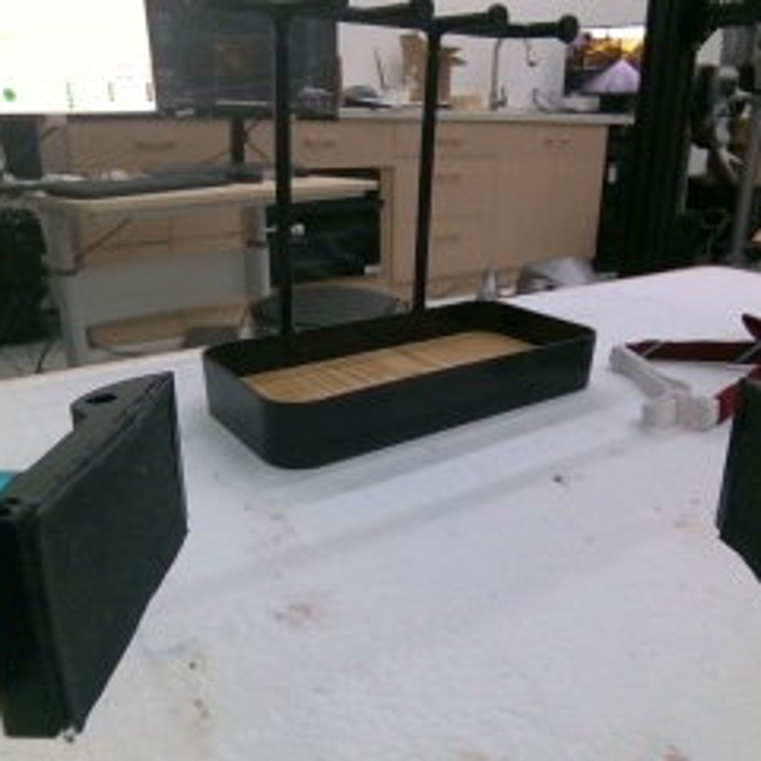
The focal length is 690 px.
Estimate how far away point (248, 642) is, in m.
0.19
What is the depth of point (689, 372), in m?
0.41
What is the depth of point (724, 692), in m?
0.18
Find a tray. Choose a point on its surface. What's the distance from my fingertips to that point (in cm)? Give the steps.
Where the fingertips would meet: at (442, 425), depth: about 11.4 cm
Tray: at (410, 397), depth: about 30.7 cm
Forward = object depth - fingertip depth = 30.7 - 11.4 = 19.3 cm
Right of the fingertips: about 0.2 cm
Down from the fingertips: about 0.0 cm
Straight-line distance = sqrt(forward^2 + right^2 + down^2) = sqrt(19.3^2 + 0.2^2 + 0.0^2) = 19.3 cm
